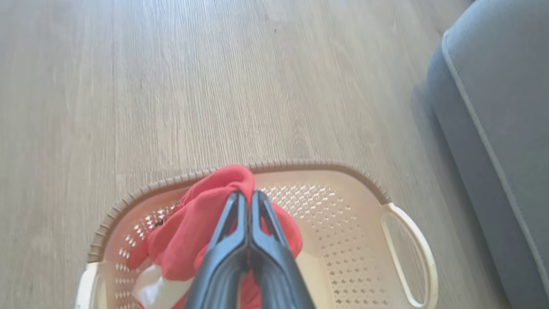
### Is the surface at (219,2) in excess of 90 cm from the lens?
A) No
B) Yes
A) No

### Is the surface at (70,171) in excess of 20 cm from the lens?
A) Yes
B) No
A) Yes

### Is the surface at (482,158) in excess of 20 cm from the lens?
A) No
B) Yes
B) Yes

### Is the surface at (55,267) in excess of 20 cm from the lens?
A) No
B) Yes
B) Yes

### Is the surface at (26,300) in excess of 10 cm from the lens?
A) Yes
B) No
A) Yes

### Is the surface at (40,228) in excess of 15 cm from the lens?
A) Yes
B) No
A) Yes

